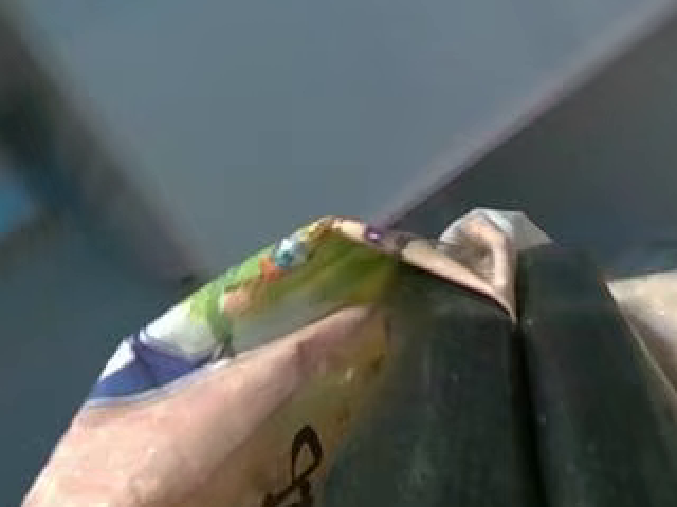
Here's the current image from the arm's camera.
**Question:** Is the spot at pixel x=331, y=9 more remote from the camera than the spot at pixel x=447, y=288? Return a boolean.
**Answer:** true

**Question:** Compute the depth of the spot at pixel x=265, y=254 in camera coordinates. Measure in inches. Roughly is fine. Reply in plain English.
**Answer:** Around 4 in.

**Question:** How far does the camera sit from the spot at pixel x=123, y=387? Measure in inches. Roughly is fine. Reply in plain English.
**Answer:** The spot at pixel x=123, y=387 sits about 3 in away.

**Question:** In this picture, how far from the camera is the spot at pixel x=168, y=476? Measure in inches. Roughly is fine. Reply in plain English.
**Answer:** It's roughly 3 in from the lens.

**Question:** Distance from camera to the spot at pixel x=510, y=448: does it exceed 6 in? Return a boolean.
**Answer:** false

